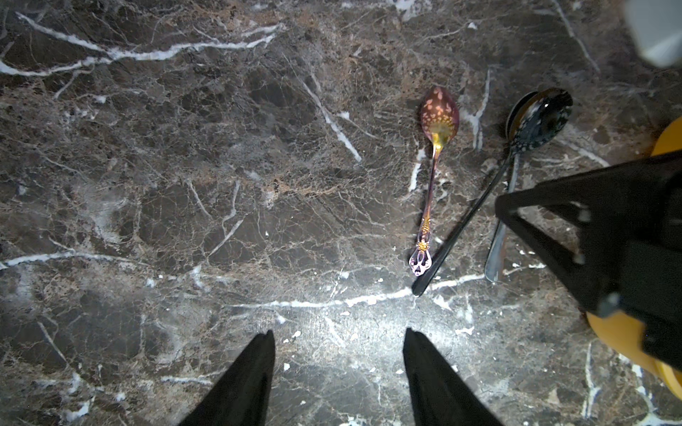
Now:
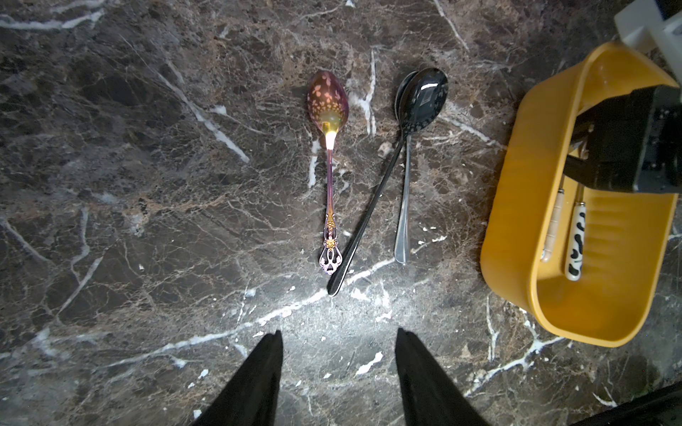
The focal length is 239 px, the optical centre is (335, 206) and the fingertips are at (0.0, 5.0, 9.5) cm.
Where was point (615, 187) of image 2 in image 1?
out of view
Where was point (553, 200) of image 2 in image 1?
out of view
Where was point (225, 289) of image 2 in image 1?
[325, 266]
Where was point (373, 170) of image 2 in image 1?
[473, 184]
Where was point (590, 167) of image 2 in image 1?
out of view
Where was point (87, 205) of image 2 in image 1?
[239, 178]
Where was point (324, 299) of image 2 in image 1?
[407, 298]
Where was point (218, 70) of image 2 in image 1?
[348, 82]
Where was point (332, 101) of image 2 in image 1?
[443, 114]
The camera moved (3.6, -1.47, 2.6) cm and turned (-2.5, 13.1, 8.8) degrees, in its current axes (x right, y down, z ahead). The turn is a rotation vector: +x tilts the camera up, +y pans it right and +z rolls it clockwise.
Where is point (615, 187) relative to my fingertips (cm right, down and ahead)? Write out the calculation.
In image 1: out of view, so can't triangulate
Estimated depth ≈ 17.4 cm
Right of the camera = (x - centre x) × depth / focal length = (615 - 335) × 17.4 / 239 = 20.4 cm
Down from the camera = (y - centre y) × depth / focal length = (187 - 206) × 17.4 / 239 = -1.4 cm
From the fingertips = (right, down, depth) - fingertips = (20.4, -1.4, 17.4) - (0.0, 5.0, 9.5) = (20.4, -6.4, 7.9) cm
Would the fingertips close on that exact spot? no
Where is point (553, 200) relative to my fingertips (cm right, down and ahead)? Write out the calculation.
In image 1: out of view, so can't triangulate
Estimated depth ≈ 19.5 cm
Right of the camera = (x - centre x) × depth / focal length = (553 - 335) × 19.5 / 239 = 17.8 cm
Down from the camera = (y - centre y) × depth / focal length = (200 - 206) × 19.5 / 239 = -0.5 cm
From the fingertips = (right, down, depth) - fingertips = (17.8, -0.5, 19.5) - (0.0, 5.0, 9.5) = (17.8, -5.5, 10.0) cm
Would the fingertips close on that exact spot? no
